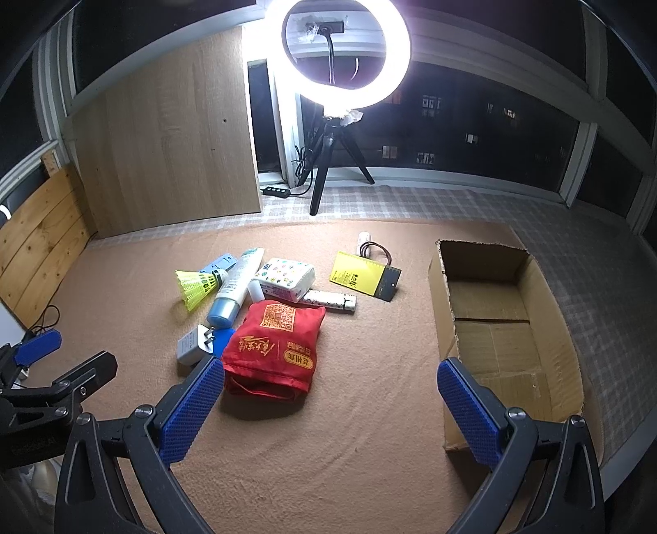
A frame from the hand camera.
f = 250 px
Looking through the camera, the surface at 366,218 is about 46 cm away.
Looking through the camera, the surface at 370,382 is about 26 cm away.
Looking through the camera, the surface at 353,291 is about 35 cm away.
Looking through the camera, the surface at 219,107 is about 36 cm away.
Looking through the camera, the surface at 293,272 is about 33 cm away.
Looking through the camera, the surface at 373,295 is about 34 cm away.
